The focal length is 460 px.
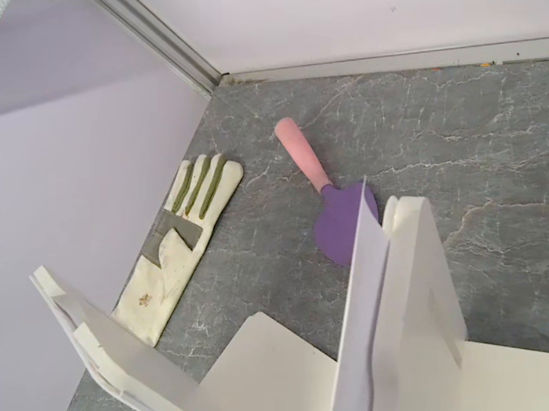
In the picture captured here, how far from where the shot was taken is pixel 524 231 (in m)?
0.328

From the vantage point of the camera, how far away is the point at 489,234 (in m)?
0.346

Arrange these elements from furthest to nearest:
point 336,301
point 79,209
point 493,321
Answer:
point 79,209, point 336,301, point 493,321

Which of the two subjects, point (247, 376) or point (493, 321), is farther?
point (247, 376)

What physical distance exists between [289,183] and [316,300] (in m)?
0.149

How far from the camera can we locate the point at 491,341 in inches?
12.21

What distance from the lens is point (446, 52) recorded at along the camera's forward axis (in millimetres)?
457

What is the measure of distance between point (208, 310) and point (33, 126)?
0.343m

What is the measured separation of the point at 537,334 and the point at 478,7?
264 mm

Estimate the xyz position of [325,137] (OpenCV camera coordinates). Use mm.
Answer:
(60, -70, 527)

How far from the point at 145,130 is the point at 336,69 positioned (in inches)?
12.85

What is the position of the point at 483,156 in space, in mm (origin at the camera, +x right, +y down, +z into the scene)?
(178, -38, 380)

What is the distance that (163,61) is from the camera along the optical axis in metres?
0.753

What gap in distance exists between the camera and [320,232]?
0.461m

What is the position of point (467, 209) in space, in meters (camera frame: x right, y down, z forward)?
(0.161, 0.004, 0.367)

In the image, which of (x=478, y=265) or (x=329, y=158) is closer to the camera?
(x=478, y=265)

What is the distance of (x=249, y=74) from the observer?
70.8 centimetres

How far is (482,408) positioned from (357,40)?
38.1 cm

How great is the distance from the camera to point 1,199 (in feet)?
2.090

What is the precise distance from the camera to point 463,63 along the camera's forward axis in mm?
439

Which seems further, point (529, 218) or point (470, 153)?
point (470, 153)

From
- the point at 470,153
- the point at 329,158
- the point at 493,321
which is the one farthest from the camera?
the point at 329,158

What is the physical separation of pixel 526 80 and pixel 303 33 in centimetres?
26.8
